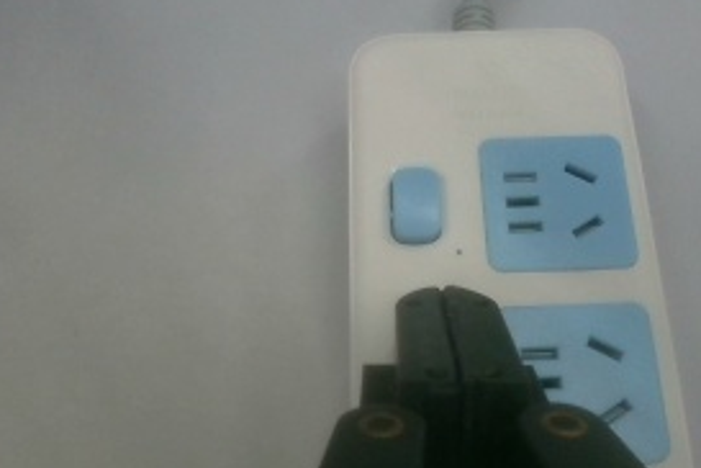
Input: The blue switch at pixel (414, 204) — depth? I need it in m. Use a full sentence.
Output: From the lens, the blue switch at pixel (414, 204) is about 0.130 meters away.
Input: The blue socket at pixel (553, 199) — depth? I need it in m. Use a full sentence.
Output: From the lens, the blue socket at pixel (553, 199) is about 0.131 meters away.
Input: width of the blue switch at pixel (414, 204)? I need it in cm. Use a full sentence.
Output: The span of the blue switch at pixel (414, 204) from edge to edge is 1.2 centimeters.
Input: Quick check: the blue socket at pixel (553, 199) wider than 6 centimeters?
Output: No.
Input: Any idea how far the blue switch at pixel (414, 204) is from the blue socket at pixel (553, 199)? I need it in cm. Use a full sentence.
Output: Measured in 3D, the distance from the blue switch at pixel (414, 204) to the blue socket at pixel (553, 199) is 3.3 centimeters.
